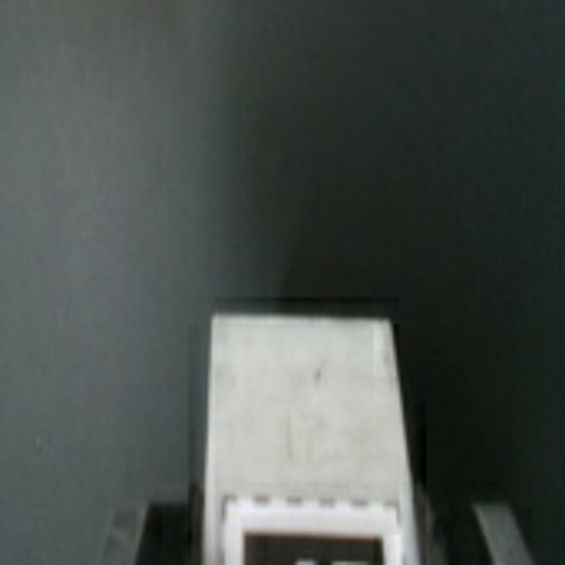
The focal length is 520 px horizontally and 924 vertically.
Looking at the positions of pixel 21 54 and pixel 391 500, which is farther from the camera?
pixel 21 54

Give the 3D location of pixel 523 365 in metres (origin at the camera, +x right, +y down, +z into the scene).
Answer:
(0.046, 0.009, 0.102)

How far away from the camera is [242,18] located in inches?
3.96

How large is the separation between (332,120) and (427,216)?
0.02 meters

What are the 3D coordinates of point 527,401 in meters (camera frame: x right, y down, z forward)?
(0.048, 0.013, 0.103)

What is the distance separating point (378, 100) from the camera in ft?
0.32

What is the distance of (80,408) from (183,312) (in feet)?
0.10

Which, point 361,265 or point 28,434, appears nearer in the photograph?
point 361,265

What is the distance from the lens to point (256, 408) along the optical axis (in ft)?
0.27

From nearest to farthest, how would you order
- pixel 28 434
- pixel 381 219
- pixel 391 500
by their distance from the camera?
pixel 391 500 < pixel 381 219 < pixel 28 434

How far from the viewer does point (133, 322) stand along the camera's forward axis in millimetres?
116

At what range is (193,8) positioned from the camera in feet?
0.34

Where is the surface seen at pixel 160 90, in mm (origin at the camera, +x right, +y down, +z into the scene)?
(-25, -22, 106)

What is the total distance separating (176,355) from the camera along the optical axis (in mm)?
116

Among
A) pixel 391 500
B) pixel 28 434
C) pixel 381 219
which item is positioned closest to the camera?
pixel 391 500

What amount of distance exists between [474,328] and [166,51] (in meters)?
0.07

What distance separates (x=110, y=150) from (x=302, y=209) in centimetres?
4.2

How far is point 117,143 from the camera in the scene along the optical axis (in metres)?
0.11

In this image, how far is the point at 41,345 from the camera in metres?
0.12

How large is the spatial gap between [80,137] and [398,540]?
79 mm

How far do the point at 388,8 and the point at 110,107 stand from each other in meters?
0.06

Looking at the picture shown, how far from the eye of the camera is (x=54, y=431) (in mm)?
125

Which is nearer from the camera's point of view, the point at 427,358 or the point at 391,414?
the point at 391,414
